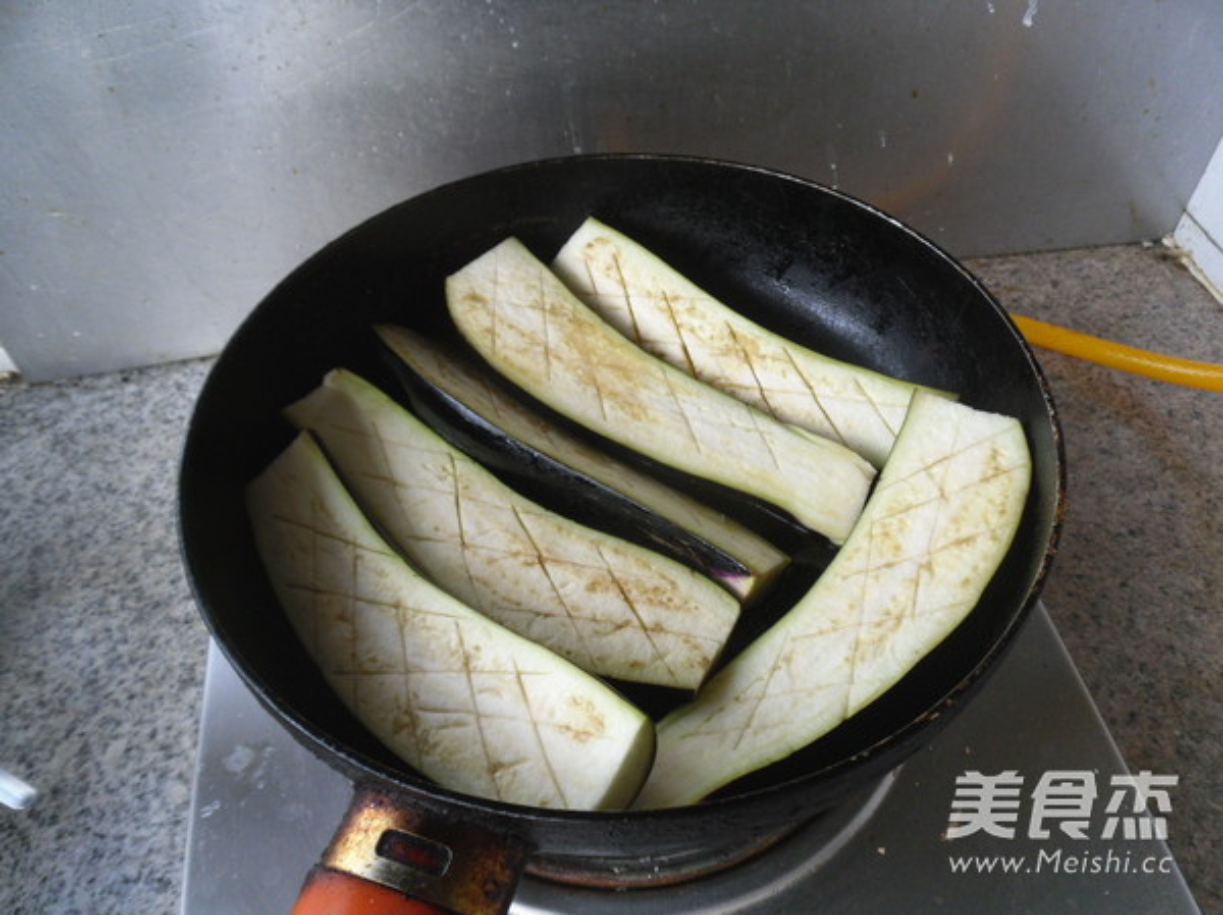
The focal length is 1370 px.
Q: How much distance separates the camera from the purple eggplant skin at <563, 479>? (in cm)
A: Somewhere near 41.9 centimetres.
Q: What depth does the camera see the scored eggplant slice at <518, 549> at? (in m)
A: That's 0.403 metres.
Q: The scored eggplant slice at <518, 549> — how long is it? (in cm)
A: close to 14.3 centimetres
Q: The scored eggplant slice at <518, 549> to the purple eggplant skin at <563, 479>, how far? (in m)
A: About 0.028 metres apart.
